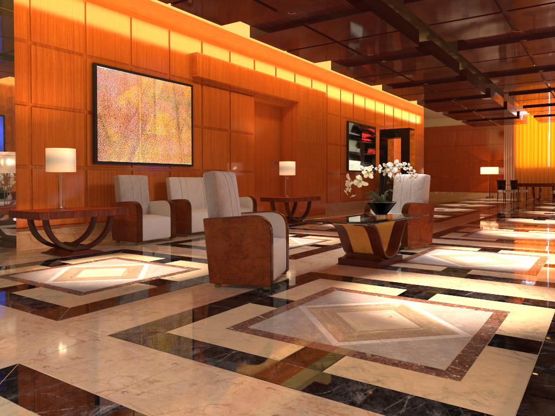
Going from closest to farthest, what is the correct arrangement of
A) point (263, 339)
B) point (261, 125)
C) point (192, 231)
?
point (263, 339), point (192, 231), point (261, 125)

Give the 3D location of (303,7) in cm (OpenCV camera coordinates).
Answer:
(37, -262, 694)

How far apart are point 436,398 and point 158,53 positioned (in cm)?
725

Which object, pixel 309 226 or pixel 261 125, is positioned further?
pixel 261 125

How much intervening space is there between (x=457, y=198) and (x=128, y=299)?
850 inches

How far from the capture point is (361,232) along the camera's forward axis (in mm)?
4864

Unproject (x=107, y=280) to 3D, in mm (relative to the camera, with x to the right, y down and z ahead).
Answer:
(-1503, 812, 4234)

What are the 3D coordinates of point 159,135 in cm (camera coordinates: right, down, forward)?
(-194, -88, 792)

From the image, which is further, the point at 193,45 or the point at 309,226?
the point at 309,226

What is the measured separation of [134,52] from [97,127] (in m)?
1.44

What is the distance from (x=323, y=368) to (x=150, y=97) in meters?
6.39

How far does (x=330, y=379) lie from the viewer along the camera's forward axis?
212 cm

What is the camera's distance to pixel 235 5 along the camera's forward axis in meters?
6.56

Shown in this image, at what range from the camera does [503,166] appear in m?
23.9

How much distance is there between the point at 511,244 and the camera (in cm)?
656

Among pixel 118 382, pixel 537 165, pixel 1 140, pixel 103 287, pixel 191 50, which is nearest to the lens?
pixel 118 382

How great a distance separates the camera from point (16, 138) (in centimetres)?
605

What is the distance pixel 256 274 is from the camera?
3831 millimetres

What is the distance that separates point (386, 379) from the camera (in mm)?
2130

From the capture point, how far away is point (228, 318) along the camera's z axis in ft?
10.1

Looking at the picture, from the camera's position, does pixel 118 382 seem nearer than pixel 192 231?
Yes

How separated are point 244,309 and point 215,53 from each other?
6.83 meters

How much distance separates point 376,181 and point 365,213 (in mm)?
10217
